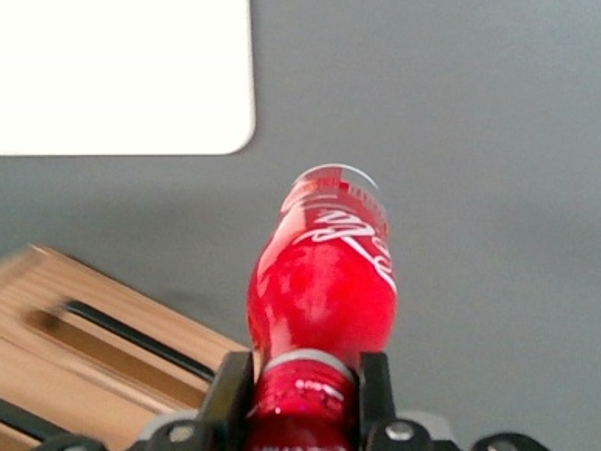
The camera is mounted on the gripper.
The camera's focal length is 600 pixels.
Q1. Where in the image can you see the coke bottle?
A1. column 321, row 281

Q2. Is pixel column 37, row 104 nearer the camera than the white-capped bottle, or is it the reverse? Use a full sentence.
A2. I don't see any white-capped bottle in this image.

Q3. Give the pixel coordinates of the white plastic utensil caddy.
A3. I can't spot any white plastic utensil caddy.

